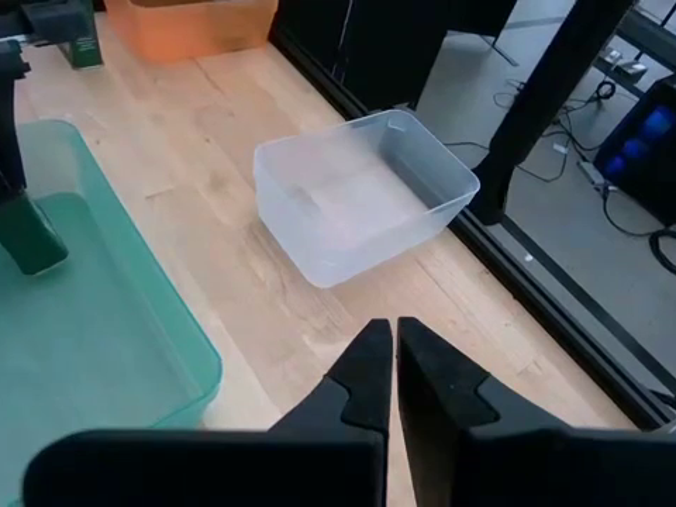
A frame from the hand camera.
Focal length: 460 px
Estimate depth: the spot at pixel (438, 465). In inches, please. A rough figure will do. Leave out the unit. 3
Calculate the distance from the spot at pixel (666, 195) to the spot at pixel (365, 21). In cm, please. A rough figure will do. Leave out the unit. 158
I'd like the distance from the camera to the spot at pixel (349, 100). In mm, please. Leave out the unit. 548
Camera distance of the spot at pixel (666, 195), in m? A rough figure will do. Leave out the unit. 2.04
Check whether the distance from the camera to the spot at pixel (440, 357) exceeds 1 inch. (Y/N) Y
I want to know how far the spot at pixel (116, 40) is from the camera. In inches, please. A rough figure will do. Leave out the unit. 21
